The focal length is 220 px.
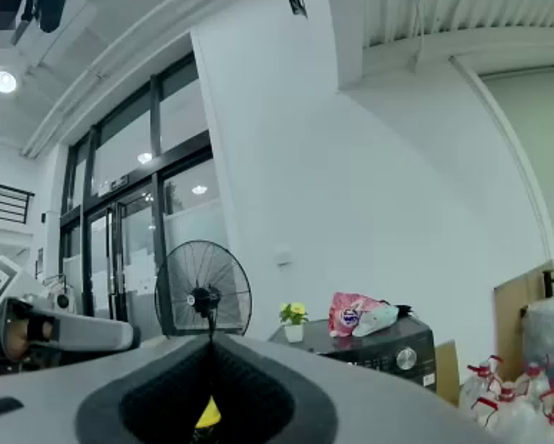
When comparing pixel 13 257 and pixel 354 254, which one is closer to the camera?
pixel 354 254

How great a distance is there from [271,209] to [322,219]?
0.37 meters

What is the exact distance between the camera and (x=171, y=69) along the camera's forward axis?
2.76 m

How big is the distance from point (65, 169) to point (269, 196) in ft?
14.62

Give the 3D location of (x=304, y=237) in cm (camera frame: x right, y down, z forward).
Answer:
(18.7, 10.2, 151.9)

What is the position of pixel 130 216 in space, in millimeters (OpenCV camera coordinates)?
(-1877, -80, 2376)

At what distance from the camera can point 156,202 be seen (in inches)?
86.70

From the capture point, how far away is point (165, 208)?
2258 mm

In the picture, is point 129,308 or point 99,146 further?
point 99,146

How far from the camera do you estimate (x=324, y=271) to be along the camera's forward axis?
1443 millimetres

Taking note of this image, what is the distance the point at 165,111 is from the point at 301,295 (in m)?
2.97

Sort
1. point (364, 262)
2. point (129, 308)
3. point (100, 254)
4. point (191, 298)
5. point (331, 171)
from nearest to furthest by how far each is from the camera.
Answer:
1. point (191, 298)
2. point (364, 262)
3. point (331, 171)
4. point (129, 308)
5. point (100, 254)

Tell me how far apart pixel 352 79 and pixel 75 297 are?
4.48 m

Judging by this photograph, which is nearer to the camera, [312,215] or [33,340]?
[33,340]

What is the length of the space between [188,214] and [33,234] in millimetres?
3858

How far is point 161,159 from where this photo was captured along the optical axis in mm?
2296

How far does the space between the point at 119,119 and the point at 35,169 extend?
8.654 feet

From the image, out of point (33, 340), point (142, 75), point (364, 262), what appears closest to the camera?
point (33, 340)

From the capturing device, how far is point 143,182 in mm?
2362

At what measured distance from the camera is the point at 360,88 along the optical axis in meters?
1.63

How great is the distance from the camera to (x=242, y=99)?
6.152 feet

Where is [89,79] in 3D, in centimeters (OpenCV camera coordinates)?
(-296.8, -255.0, 237.5)

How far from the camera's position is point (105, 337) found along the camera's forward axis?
12.6 centimetres
